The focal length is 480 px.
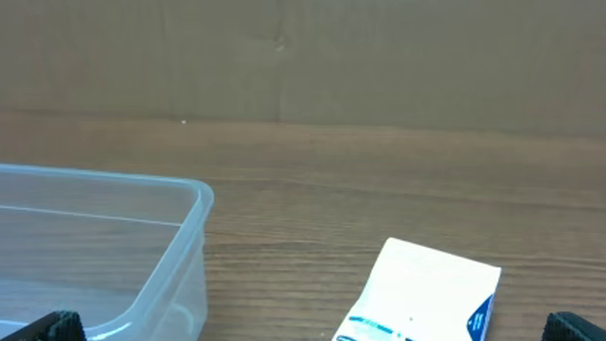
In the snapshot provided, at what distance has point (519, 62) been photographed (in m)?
0.574

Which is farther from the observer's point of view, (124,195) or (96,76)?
(96,76)

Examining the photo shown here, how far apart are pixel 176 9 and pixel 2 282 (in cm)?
37.0

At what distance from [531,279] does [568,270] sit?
0.115 feet

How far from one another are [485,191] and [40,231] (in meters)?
0.403

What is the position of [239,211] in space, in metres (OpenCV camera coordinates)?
(-0.060, 0.039, 0.456)

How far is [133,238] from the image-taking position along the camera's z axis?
335 mm

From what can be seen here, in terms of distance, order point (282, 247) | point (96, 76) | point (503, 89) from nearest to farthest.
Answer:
point (282, 247)
point (503, 89)
point (96, 76)

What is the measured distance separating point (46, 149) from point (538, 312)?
1.792ft

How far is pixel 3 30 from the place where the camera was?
629mm

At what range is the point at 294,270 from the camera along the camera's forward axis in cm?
38.4

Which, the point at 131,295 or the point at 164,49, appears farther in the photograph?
the point at 164,49

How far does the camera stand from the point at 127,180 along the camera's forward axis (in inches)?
12.57

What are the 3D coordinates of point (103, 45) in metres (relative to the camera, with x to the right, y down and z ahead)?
(-0.261, -0.164, 0.623)

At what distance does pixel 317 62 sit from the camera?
0.603m

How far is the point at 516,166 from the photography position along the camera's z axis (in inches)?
20.98

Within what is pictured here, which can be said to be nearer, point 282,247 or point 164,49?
point 282,247

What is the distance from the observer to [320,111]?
2.072 feet

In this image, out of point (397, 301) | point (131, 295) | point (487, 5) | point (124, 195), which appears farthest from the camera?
point (487, 5)

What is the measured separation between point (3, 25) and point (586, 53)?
2.416 ft

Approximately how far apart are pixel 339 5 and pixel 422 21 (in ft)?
0.329

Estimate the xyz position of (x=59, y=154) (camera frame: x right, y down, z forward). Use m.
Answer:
(-0.288, -0.019, 0.566)

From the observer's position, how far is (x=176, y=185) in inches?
12.12
